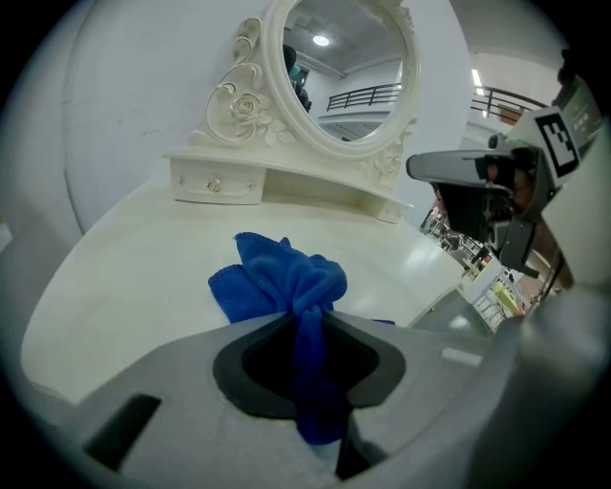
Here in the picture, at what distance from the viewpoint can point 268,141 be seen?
303mm

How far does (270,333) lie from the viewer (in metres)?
0.074

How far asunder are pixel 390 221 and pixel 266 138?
1.573 ft

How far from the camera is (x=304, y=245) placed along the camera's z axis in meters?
0.223

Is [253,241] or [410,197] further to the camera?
[410,197]

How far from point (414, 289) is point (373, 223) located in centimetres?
25.3

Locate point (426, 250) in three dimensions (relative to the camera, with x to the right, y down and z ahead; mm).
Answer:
(390, 28, 386)

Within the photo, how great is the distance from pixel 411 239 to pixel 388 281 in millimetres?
330

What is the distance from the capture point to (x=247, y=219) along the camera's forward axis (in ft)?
0.781

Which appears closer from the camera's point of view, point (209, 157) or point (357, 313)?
point (357, 313)

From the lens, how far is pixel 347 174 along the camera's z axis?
17.46 inches

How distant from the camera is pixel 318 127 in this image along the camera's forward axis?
309mm

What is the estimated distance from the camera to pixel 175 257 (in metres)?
0.134

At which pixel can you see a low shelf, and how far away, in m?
(286,180), 0.368 m

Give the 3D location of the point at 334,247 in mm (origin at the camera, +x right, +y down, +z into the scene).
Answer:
(50, 10, 243)

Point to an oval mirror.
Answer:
(340,66)

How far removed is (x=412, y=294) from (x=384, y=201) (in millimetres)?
335

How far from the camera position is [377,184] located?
510mm

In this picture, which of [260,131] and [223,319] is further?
[260,131]
